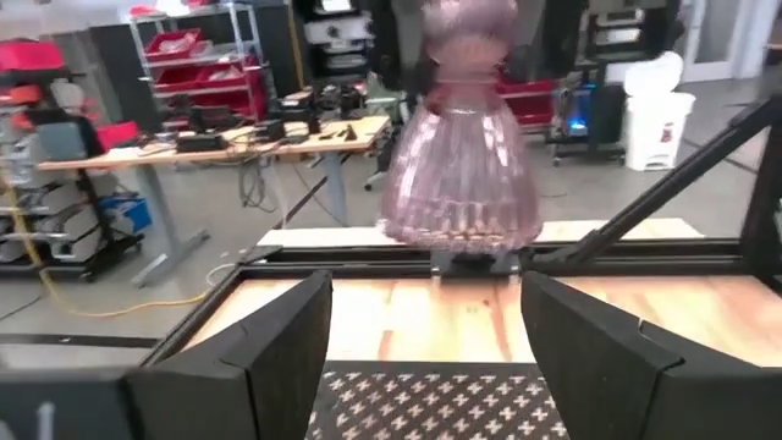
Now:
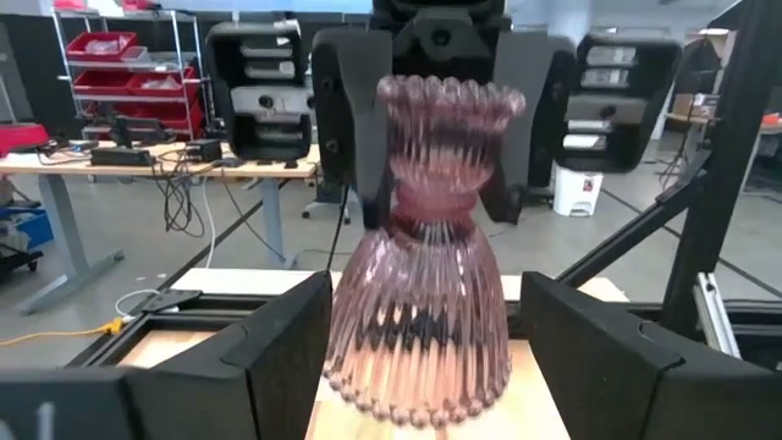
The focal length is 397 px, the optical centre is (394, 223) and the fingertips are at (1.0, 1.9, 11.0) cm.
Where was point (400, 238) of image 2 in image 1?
[439, 112]
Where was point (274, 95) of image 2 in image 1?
[338, 26]
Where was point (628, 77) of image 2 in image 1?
out of view
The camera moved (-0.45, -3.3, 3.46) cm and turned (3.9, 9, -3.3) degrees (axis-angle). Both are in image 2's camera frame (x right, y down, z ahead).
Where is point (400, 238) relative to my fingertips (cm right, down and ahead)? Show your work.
Match in image 1: (439, 112)
Lens distortion: small
With the camera's turn undone = (439, 112) rotated by (-3.9, -9, 3.3) degrees = (382, 142)
Parallax in y = 142 - 238 = -96 px
Pixels from centre = 142 - 223 = -81 px
Depth = (focal length × move down - pixels from centre × move ahead) / parallax = (397 × (-3.3) - (-81) × 3.46) / (-96) = (-1310.1 - (-280.26)) / (-96) = -1029.84 / (-96) = 10.7 cm
Right of the camera = (x - centre x) × depth / focal length = (400 - 394) × 10.7 / 397 = 0.2 cm
Down from the camera = (y - centre y) × depth / focal length = (238 - 223) × 10.7 / 397 = 0.4 cm
Offset = (right, down, depth) - fingertips = (0.2, 0.4, 10.7) - (1.0, 1.9, 11.0) = (-0.8, -1.5, -0.3) cm
Is that point where the fingertips would close? maybe
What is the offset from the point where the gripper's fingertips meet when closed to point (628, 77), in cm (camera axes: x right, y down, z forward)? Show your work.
Match in image 1: out of view, so can't triangulate
Depth by eye ≈ 16.2 cm
Right of the camera ≈ 9.7 cm
Down from the camera ≈ -6.0 cm
Offset = (right, down, depth) - fingertips = (9.7, -6.0, 16.2) - (1.0, 1.9, 11.0) = (8.7, -7.9, 5.2) cm
Is that point where the fingertips would close? no
